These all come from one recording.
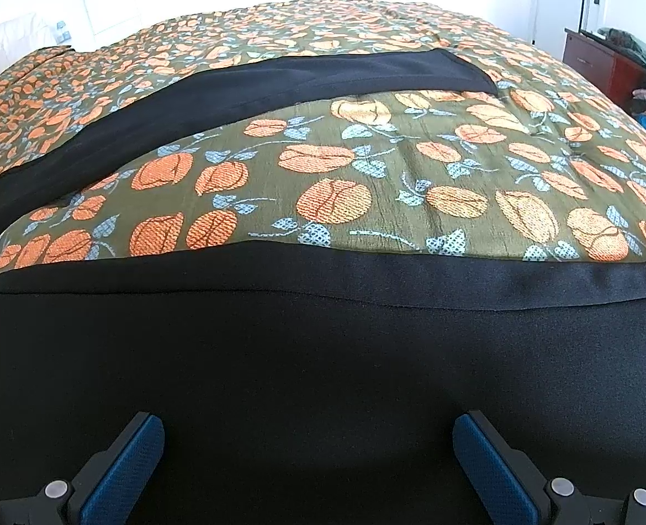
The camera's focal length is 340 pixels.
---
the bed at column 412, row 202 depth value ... 7 inches
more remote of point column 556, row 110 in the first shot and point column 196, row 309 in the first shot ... point column 556, row 110 in the first shot
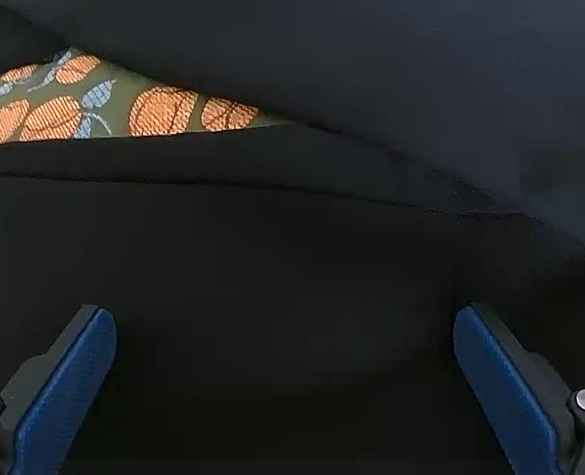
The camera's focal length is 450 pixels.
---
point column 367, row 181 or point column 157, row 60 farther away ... point column 157, row 60
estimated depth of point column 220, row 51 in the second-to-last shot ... 18 inches
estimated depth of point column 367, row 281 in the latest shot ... 5 inches
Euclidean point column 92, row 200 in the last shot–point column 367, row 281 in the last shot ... 4 inches
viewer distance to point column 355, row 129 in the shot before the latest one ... 9 inches
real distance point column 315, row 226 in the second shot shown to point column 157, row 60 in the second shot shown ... 4 inches
